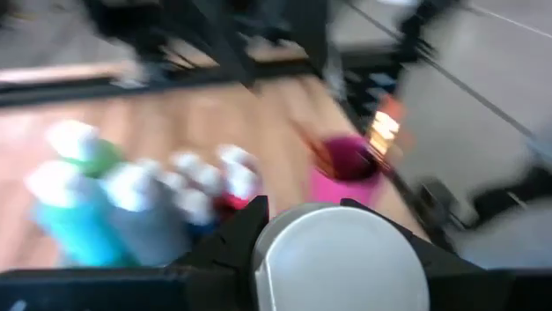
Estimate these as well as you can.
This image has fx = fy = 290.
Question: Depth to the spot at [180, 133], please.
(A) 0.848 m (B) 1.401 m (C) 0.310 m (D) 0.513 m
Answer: (D) 0.513 m

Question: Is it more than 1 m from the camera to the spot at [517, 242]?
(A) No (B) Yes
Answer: (A) No

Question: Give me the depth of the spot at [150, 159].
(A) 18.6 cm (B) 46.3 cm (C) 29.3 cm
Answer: (B) 46.3 cm

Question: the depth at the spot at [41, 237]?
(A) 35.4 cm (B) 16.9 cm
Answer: (A) 35.4 cm

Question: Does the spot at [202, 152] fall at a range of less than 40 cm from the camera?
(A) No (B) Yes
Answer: (A) No

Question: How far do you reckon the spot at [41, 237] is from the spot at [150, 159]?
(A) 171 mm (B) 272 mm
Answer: (A) 171 mm

